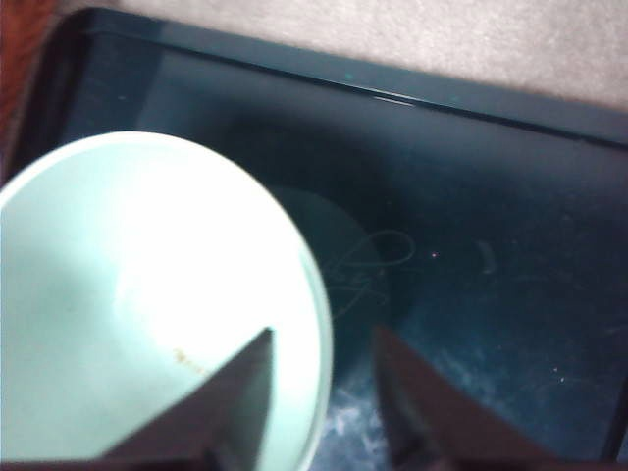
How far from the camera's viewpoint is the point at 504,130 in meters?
0.152

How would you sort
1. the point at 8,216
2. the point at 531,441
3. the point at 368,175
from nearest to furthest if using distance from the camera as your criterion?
the point at 531,441, the point at 8,216, the point at 368,175

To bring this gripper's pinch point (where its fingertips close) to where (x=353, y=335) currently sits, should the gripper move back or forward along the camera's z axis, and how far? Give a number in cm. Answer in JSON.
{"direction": "forward", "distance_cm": 3.8}

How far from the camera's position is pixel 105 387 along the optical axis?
0.163 meters

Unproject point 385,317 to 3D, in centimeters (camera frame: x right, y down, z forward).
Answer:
(2.3, 3.0, 15.9)

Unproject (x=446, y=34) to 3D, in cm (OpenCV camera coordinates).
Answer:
(4.5, -7.3, 16.2)

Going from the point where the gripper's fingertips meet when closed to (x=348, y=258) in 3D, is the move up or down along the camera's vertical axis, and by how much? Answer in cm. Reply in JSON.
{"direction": "up", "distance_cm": 2.1}

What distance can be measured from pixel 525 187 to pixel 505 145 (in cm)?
1.6

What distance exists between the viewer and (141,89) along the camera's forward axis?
188 mm

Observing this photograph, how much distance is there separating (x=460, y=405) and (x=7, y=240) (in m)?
0.138

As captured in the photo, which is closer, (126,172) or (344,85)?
(126,172)

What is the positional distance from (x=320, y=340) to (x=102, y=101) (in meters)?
0.154

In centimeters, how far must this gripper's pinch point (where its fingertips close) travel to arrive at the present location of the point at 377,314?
4.1

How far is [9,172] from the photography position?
0.671ft

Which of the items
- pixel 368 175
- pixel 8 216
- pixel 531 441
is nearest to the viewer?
pixel 531 441

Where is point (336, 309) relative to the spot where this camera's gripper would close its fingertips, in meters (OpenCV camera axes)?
(0.004, -0.002, 0.040)

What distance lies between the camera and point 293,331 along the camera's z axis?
0.141m

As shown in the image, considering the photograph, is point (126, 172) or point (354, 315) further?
point (354, 315)

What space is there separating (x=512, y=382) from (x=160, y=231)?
0.436 feet

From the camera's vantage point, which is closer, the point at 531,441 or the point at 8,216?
the point at 531,441

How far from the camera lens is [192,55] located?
0.601ft

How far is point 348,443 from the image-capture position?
15.9cm

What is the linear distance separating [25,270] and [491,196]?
157 mm

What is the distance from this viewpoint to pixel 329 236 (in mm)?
165

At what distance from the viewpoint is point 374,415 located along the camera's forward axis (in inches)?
6.20

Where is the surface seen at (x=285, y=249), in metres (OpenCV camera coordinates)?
(-0.009, 0.004, 0.110)

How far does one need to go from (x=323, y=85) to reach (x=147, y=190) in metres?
0.075
